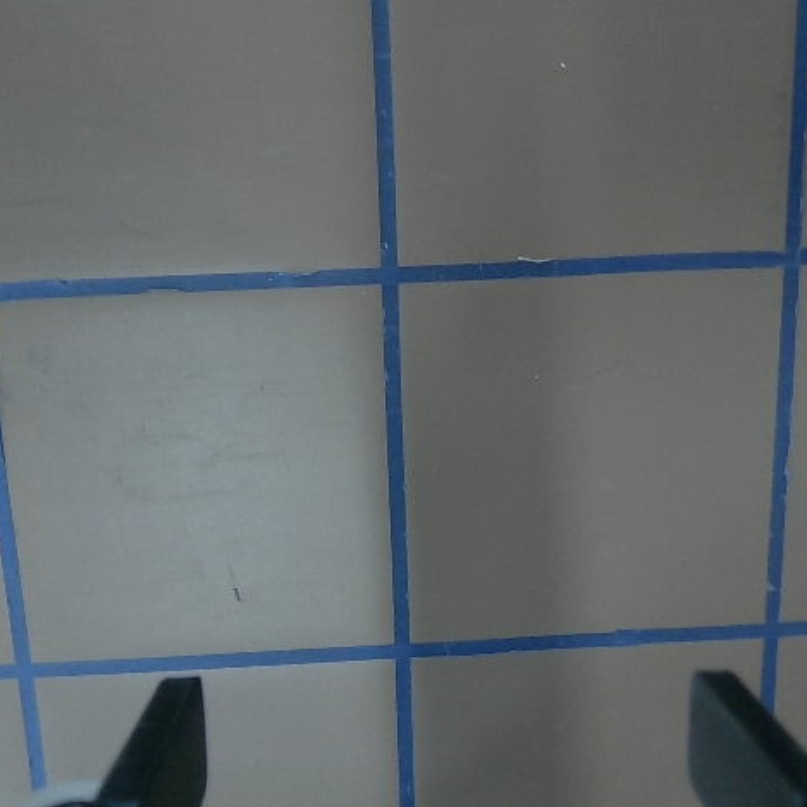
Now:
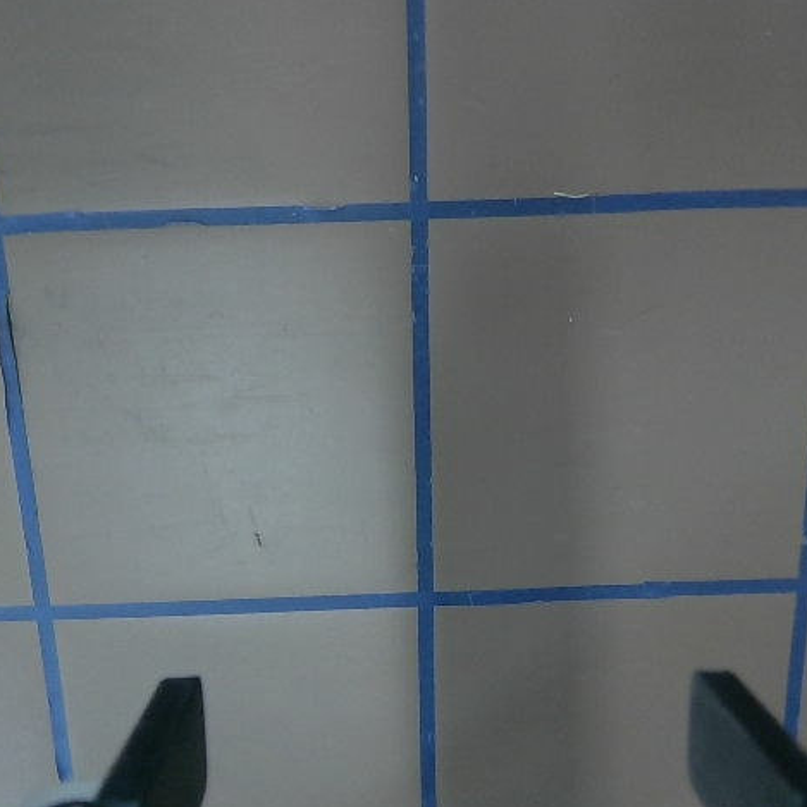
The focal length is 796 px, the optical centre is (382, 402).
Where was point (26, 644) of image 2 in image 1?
[7, 702]
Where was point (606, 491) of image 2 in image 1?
[576, 542]
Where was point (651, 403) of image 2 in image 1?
[616, 456]
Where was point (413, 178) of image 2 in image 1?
[383, 245]
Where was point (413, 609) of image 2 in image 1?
[391, 662]
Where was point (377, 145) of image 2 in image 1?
[349, 214]
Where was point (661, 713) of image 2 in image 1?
[636, 760]
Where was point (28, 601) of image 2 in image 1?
[9, 659]
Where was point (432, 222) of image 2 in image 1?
[402, 286]
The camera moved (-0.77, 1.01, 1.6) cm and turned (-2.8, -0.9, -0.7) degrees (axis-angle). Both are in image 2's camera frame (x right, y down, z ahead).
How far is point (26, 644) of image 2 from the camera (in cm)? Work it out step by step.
In image 1: (7, 702)
Lens distortion: small
Without the rotation = (7, 702) rotated by (2.8, 0.9, 0.7) degrees = (25, 652)
Parallax in y = 652 - 644 = 8 px, too small to triangulate
Depth ≈ 50.6 cm
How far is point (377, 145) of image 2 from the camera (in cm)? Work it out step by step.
In image 1: (349, 214)
Lens distortion: small
Without the rotation = (349, 214) rotated by (2.8, 0.9, 0.7) degrees = (364, 172)
Parallax in y = 172 - 145 = 27 px
Pixels from centre = 172 - 402 = -230 px
Depth = (focal length · move down - pixels from centre · move ahead) / parallax = (796 · 1.01 - (-230) · 1.6) / 27 = (803.96 - (-368)) / 27 = 1171.96 / 27 = 43.4 cm
